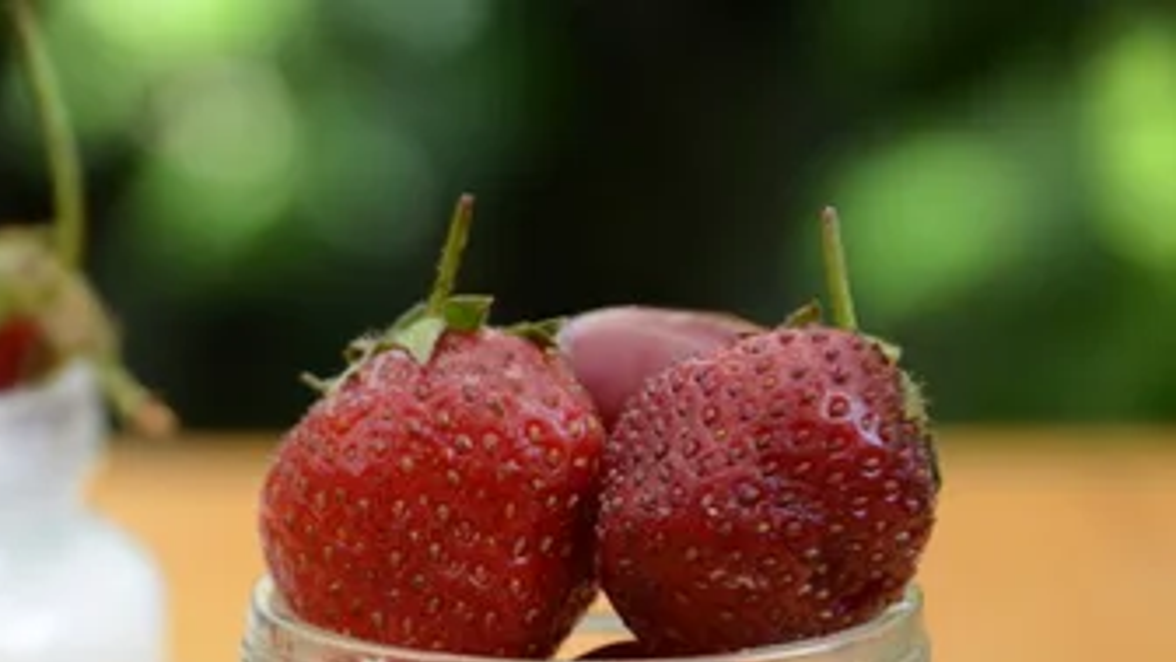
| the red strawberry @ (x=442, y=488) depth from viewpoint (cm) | 42.0 |
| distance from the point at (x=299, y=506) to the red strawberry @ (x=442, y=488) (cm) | 1.4 |
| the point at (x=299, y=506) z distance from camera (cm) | 42.7 |
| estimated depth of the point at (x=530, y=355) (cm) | 42.7 |
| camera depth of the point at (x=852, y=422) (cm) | 41.6 |
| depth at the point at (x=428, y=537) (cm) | 42.1 |
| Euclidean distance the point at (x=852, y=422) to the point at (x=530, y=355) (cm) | 2.9 |
